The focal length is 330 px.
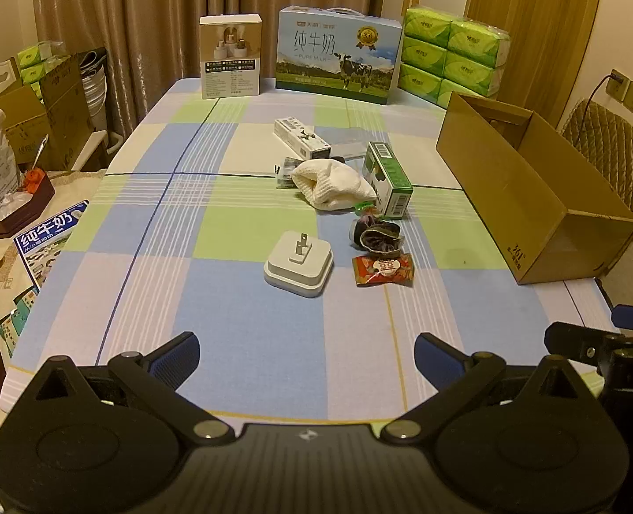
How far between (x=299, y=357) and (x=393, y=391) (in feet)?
0.30

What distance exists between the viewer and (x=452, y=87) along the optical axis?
705mm

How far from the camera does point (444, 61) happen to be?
67.4 centimetres

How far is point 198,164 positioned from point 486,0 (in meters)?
0.84

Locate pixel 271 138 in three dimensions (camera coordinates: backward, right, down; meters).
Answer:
(-0.556, -0.079, -0.211)

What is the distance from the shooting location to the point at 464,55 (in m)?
0.63

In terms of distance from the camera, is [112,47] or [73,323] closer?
[73,323]

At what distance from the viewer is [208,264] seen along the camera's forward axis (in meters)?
0.36

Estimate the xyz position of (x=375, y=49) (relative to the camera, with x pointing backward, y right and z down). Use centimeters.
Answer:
(-61.7, 13.3, -45.7)

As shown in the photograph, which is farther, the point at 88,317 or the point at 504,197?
the point at 504,197

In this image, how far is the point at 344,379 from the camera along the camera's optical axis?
0.926 feet

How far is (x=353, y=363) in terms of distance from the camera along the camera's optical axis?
294mm

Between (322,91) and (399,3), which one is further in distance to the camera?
(399,3)

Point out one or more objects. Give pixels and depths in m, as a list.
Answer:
- white knit cloth (332, 185): 0.410 m
- white-black slim box (301, 138): 0.512 m
- red snack packet (385, 271): 0.354 m
- open cardboard box (524, 196): 0.356 m
- green carton (389, 178): 0.410 m
- white plug adapter (299, 264): 0.332 m

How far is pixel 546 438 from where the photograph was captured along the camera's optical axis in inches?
1.87

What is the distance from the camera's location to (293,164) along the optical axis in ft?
1.53

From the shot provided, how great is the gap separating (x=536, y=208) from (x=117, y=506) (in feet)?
1.44

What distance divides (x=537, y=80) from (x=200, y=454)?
1181mm
